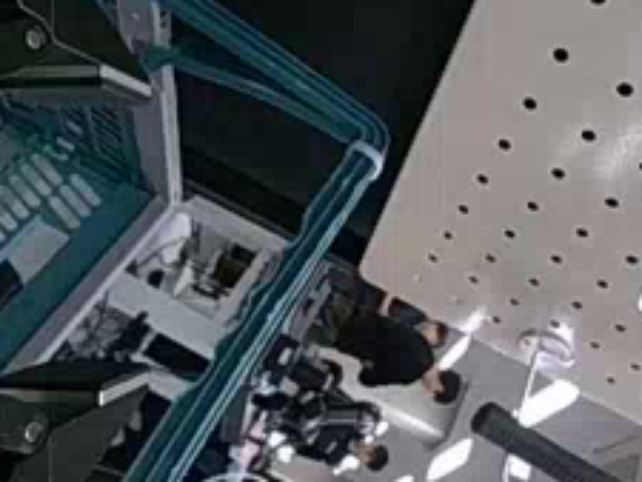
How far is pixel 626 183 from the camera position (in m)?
0.264

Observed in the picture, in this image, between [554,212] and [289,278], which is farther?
[554,212]

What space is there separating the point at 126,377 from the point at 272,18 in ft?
0.780

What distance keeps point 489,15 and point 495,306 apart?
0.684ft

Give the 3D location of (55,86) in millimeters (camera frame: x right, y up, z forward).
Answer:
(-54, 32, 136)

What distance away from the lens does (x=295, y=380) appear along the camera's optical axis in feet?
7.481

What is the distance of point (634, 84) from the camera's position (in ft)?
0.740

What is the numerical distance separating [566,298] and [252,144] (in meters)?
0.231

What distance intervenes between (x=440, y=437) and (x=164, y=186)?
4023 mm

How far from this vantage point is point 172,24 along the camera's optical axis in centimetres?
29.9

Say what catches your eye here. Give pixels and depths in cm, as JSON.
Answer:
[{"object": "hammer", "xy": [577, 474], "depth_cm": 34.8}]

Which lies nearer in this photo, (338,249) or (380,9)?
(380,9)

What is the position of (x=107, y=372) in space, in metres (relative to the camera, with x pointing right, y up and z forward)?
(-0.045, -0.028, 0.142)

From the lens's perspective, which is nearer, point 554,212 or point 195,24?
point 195,24

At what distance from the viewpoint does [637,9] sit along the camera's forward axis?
204 mm

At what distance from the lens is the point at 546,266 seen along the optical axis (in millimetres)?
335

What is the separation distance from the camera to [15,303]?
343mm

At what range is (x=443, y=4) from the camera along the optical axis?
268 mm
